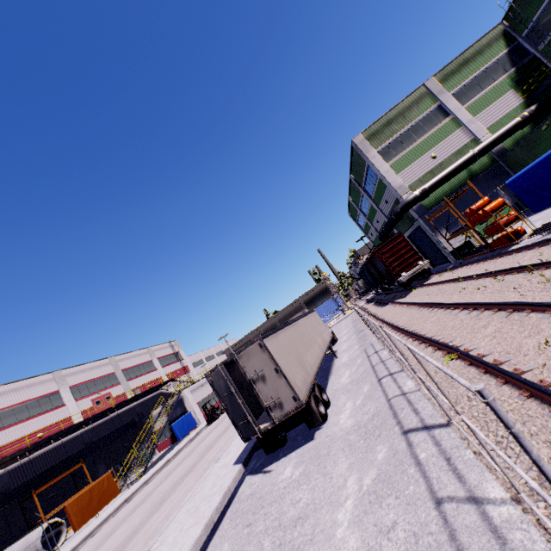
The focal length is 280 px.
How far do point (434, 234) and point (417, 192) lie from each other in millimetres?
4081

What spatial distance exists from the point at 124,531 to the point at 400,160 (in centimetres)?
3267

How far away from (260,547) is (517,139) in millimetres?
32984

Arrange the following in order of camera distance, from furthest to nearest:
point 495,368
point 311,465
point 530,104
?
point 530,104, point 311,465, point 495,368

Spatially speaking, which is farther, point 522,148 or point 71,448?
point 71,448

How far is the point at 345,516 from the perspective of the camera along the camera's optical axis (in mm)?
5230

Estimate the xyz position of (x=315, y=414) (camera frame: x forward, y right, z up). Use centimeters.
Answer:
(1008, 146, -509)

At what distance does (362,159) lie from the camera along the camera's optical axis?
28656mm

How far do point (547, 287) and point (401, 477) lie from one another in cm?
706

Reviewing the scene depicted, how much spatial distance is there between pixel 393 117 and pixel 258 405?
2806cm

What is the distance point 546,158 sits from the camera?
10797 millimetres

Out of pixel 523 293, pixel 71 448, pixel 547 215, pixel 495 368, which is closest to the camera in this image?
pixel 495 368

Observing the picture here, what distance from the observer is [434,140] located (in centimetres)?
2545

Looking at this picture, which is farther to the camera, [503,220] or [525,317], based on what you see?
[503,220]

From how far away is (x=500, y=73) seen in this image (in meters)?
24.7

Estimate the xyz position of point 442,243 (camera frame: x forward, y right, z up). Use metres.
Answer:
(24.44, 14.85, 2.86)

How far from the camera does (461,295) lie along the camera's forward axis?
12.9 metres

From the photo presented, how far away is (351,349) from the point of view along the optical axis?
19.9 m

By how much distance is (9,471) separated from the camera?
24.3 metres

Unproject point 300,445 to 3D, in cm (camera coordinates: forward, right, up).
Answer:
(983, 91, -607)

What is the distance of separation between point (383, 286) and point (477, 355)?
3058 centimetres

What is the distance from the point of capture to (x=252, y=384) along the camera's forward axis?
32.4 ft

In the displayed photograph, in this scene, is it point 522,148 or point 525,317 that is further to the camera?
point 522,148
